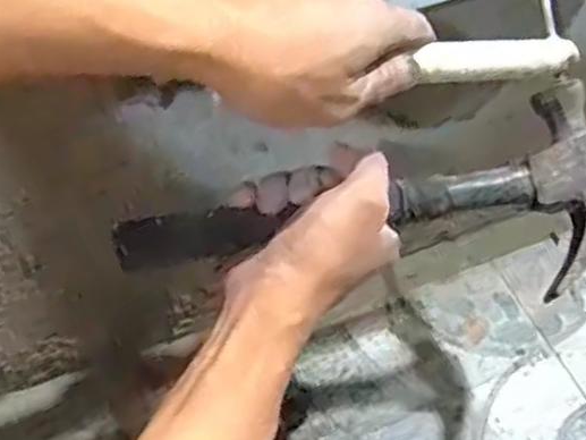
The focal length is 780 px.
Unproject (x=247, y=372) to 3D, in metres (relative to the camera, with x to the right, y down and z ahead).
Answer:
(-0.022, 0.074, 0.378)

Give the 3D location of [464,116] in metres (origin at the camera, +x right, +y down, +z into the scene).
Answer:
(0.122, -0.074, 0.558)

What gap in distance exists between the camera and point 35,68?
305mm

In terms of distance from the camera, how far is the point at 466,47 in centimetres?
43.1

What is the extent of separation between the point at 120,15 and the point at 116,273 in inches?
10.69

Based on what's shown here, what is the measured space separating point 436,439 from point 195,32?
37.7cm

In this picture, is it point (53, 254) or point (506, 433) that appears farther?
point (506, 433)

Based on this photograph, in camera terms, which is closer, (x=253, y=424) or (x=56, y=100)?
(x=253, y=424)

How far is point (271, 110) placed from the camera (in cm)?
35.3

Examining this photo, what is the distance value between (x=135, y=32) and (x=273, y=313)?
15.8 cm

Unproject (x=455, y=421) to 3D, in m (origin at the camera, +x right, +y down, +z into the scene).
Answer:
(0.120, 0.149, 0.578)

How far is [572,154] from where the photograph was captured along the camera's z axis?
0.445 metres

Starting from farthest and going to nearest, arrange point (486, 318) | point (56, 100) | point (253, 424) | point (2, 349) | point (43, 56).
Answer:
point (486, 318) > point (2, 349) > point (56, 100) > point (253, 424) > point (43, 56)

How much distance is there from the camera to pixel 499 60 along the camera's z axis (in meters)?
0.440

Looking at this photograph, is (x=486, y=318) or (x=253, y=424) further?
(x=486, y=318)

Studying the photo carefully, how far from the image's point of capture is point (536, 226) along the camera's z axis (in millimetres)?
668

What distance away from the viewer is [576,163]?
1.450 feet

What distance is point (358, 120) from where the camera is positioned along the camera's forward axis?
0.538 m

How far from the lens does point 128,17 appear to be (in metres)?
0.303

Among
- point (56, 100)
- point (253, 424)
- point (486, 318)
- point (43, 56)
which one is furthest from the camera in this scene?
point (486, 318)

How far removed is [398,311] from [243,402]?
0.957 ft

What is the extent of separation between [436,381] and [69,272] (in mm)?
286

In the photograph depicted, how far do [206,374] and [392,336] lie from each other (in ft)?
0.906
